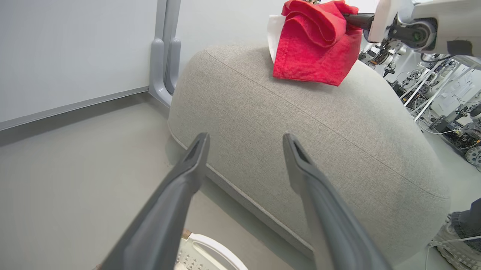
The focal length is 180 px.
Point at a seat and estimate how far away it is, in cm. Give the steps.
Location: (301, 131)
Edge pixels: (199, 51), (432, 236)
Apparent size = sqrt((432 - 199)^2 + (236 - 51)^2) = 298 px
True size ≈ 50.9 cm
Distance from the camera = focal length * true size / apparent size = 180 * 50.9 / 298 = 30.7 cm
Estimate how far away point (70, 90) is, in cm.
42.3
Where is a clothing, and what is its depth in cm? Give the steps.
Location: (312, 45)
Edge pixels: (280, 35), (360, 45)
Apparent size = sqrt((360 - 280)^2 + (45 - 35)^2) = 81 px
True size ≈ 13.8 cm
Distance from the camera = focal length * true size / apparent size = 180 * 13.8 / 81 = 30.7 cm
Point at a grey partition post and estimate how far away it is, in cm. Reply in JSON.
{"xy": [165, 56], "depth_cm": 60.0}
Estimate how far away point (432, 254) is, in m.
0.595
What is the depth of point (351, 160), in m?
0.273
